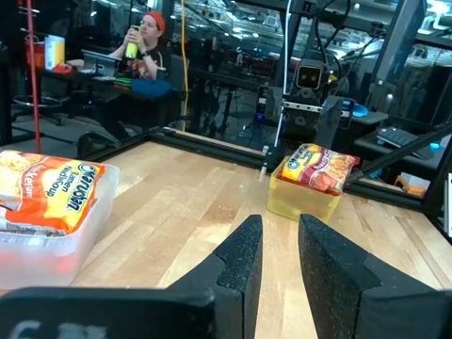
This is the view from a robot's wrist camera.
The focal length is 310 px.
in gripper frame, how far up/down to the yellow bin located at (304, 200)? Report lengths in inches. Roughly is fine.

down 7in

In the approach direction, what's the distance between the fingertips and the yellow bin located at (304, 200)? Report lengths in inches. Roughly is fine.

~15in

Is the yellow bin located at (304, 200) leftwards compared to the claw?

no

